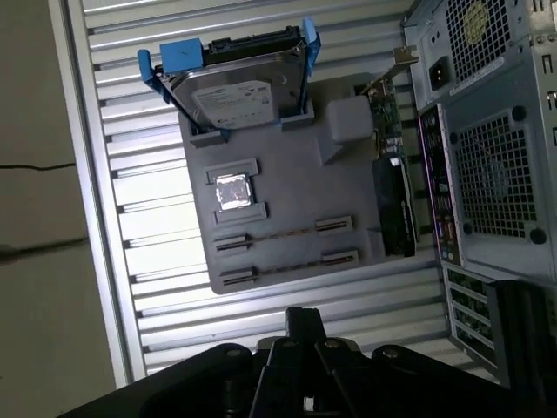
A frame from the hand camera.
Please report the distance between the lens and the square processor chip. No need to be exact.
359 millimetres

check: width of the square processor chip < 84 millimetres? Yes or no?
yes

